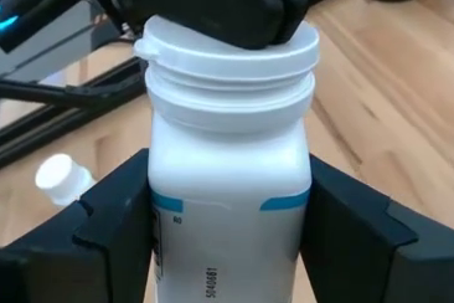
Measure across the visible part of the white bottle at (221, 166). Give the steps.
Real span ~ 3.2 cm
Opposite edges: (149, 166), (309, 166)
Apparent span = 309 - 149 = 160 px
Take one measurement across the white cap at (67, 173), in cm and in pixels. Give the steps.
Real span ~ 4.4 cm
Opposite edges: (47, 194), (78, 163)
Apparent span = sqrt((78 - 47)**2 + (194 - 163)**2) = 44 px
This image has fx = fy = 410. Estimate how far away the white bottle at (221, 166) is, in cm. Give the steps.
Depth = focal length * real span / apparent span = 410 * 3.2 / 160 = 8.2 cm
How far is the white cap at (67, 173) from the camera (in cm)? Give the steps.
Depth = focal length * real span / apparent span = 410 * 4.4 / 44 = 41.0 cm
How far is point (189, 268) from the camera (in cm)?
8.7
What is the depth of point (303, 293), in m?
0.33
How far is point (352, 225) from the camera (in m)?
0.07
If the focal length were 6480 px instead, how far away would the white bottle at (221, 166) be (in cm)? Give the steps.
Depth = focal length * real span / apparent span = 6480 * 3.2 / 160 = 129.6 cm
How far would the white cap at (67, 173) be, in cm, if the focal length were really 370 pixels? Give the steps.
Depth = focal length * real span / apparent span = 370 * 4.4 / 44 = 37.0 cm
